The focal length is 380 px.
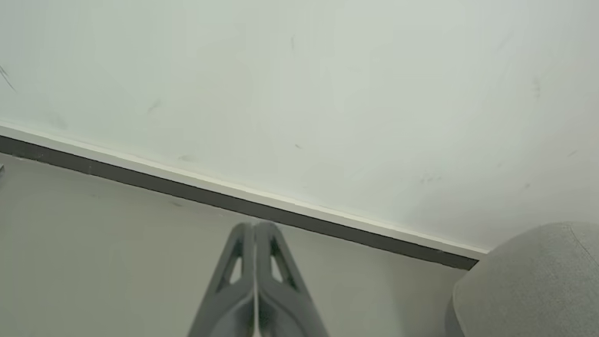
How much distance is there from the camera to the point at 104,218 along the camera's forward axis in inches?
25.99

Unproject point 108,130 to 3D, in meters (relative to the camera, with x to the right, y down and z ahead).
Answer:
(-0.364, -0.076, 0.685)

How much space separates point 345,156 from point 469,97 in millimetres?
234

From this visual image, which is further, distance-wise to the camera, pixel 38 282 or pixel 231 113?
pixel 231 113

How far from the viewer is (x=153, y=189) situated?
2.513 ft

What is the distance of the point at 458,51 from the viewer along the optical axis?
0.663 m

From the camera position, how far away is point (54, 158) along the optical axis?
2.294 feet

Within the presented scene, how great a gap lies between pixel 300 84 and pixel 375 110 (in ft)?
0.475

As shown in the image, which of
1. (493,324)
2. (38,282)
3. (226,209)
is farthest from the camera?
(226,209)

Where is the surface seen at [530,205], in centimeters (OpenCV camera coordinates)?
(49.0, 8.1, 86.2)

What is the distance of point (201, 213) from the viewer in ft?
2.527

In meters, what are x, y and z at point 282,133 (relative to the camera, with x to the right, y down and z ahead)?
(-0.034, -0.066, 0.721)

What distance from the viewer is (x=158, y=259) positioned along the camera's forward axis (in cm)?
63.8

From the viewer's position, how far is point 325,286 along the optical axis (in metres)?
0.747

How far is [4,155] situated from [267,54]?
55.8 cm

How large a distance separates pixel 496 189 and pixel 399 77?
34.3 cm

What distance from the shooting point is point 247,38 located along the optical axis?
620mm

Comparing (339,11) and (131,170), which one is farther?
(131,170)

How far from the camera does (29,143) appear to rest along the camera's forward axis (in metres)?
0.672

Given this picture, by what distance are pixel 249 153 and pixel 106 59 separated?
0.305 m

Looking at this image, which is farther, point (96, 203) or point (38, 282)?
point (96, 203)

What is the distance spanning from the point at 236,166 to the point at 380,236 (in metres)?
0.373

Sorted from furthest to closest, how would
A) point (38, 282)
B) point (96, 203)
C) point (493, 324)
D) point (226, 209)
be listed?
point (226, 209) → point (96, 203) → point (493, 324) → point (38, 282)
